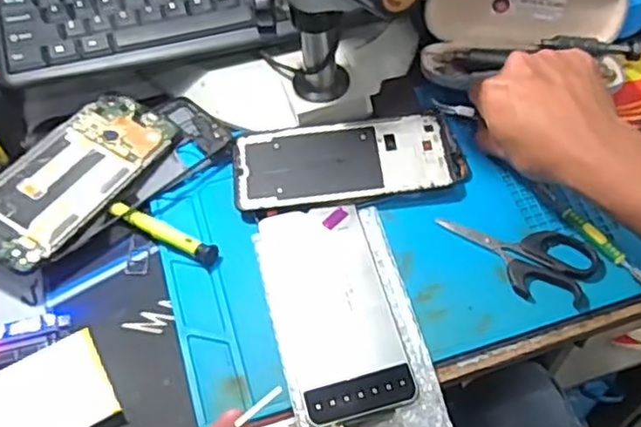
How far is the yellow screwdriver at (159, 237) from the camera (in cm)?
48.0
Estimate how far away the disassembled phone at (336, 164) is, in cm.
51.0
